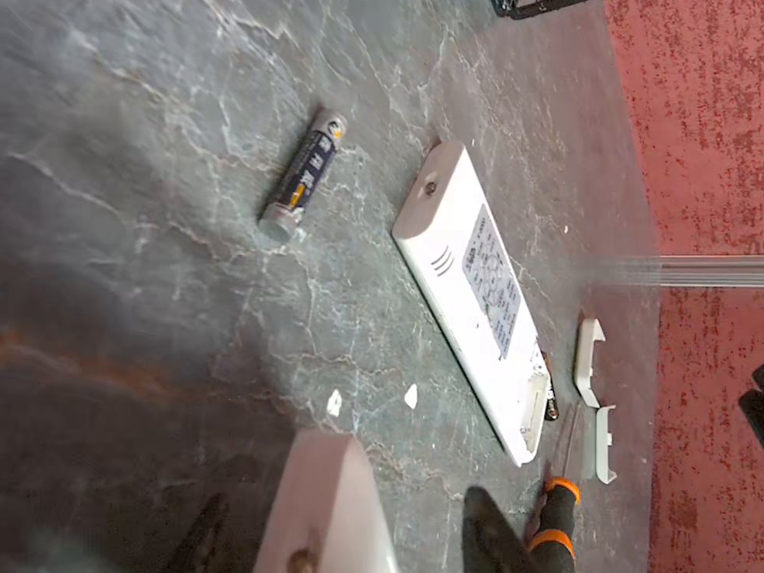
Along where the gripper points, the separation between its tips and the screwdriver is 11 centimetres.
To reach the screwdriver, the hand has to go right.
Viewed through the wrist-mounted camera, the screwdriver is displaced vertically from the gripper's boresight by 19 centimetres down.
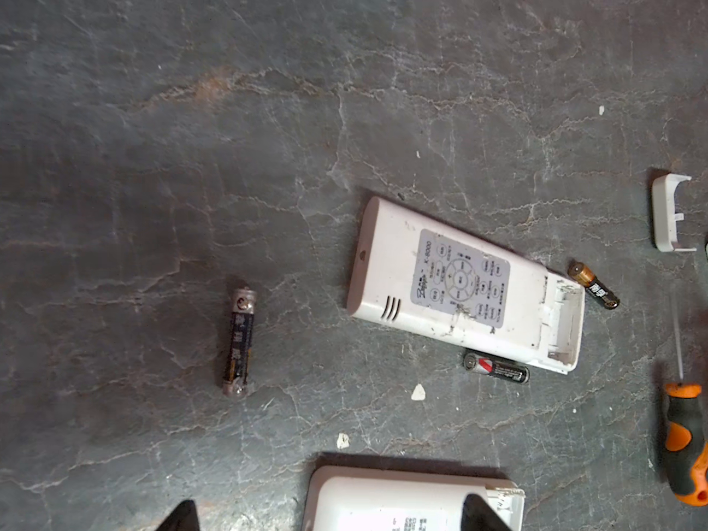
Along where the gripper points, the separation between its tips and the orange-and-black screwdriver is 13 centimetres.
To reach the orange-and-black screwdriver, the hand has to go right.
